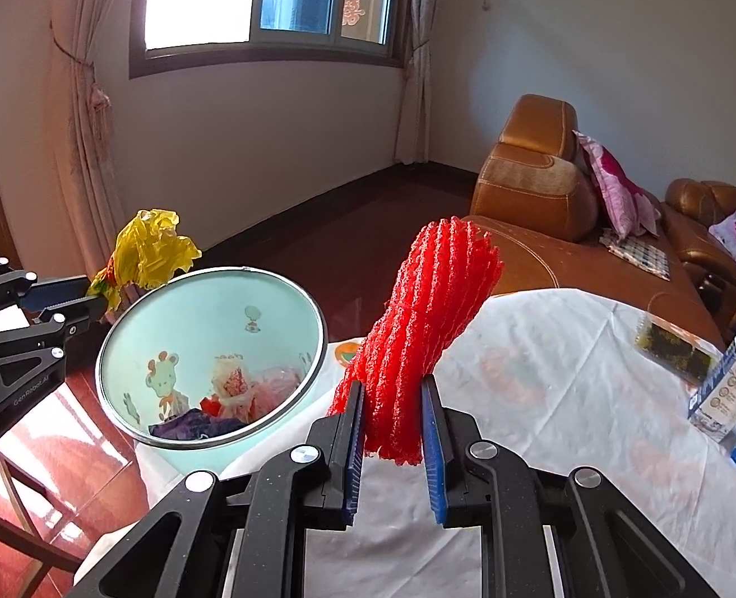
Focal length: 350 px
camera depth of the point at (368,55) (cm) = 166.9
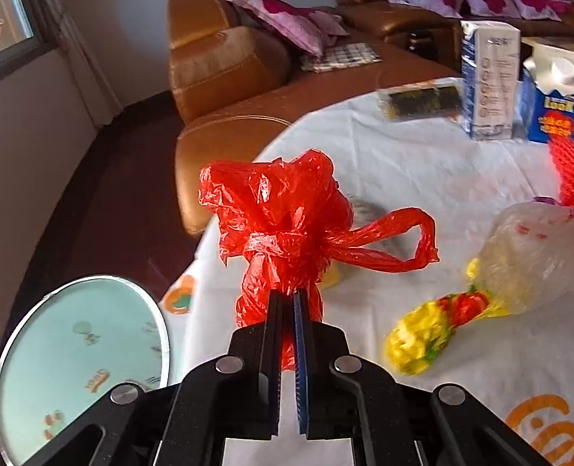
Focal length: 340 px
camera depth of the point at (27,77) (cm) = 130.9
